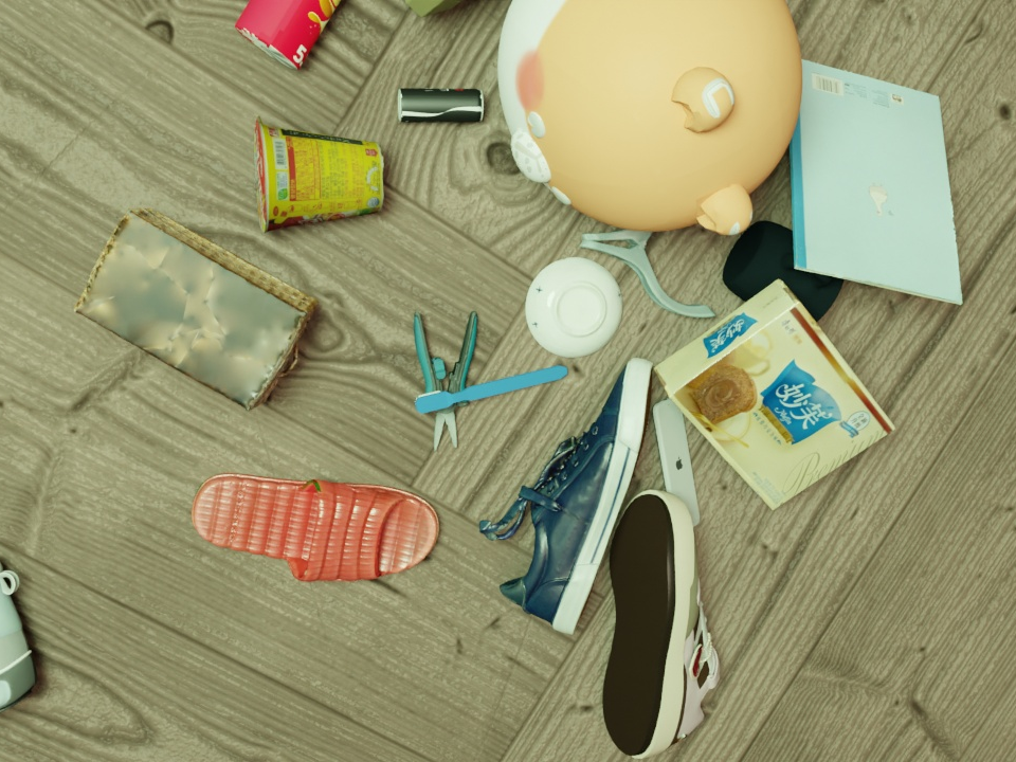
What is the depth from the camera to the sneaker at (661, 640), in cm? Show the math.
Edges: (661, 490), (648, 757)
Real size across the line of sight ~ 28.4 cm
Size in pixels = sqrt((661 - 648)**2 + (757 - 490)**2) = 267 px
Focal length ~ 970 px
Depth = focal length * real size / size in pixels = 970 * 28.4 / 267 = 103.2 cm
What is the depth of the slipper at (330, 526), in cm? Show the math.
Edges: (192, 521), (437, 538)
Real size across the line of sight ~ 24.6 cm
Size in pixels = sqrt((437 - 192)**2 + (538 - 521)**2) = 246 px
Depth = focal length * real size / size in pixels = 970 * 24.6 / 246 = 97.0 cm
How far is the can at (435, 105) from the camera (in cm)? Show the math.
Edges: (397, 105), (484, 105)
Real size across the line of sight ~ 8.4 cm
Size in pixels = 484 - 397 = 87 px
Depth = focal length * real size / size in pixels = 970 * 8.4 / 87 = 93.7 cm
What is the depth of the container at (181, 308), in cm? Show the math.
Edges: (100, 254), (293, 363)
Real size across the line of sight ~ 20.5 cm
Size in pixels = sqrt((293 - 100)**2 + (363 - 254)**2) = 222 px
Depth = focal length * real size / size in pixels = 970 * 20.5 / 222 = 89.6 cm
